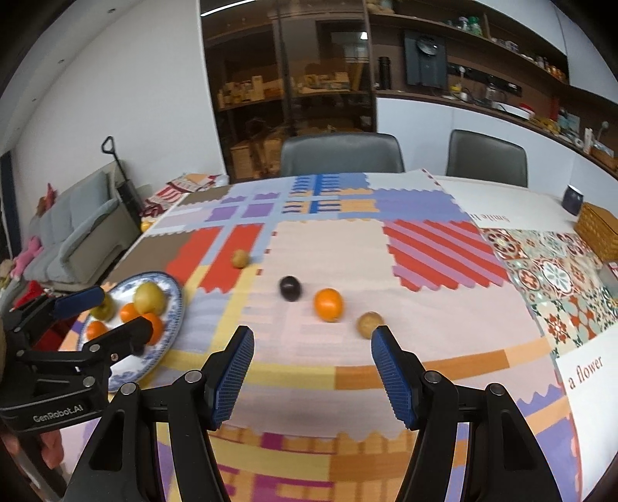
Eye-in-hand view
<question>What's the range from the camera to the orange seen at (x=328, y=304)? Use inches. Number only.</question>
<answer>9.6</answer>
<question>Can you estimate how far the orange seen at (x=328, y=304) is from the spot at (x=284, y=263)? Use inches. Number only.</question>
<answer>4.8</answer>
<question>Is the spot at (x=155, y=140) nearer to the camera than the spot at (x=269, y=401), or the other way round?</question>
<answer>spot at (x=269, y=401)</answer>
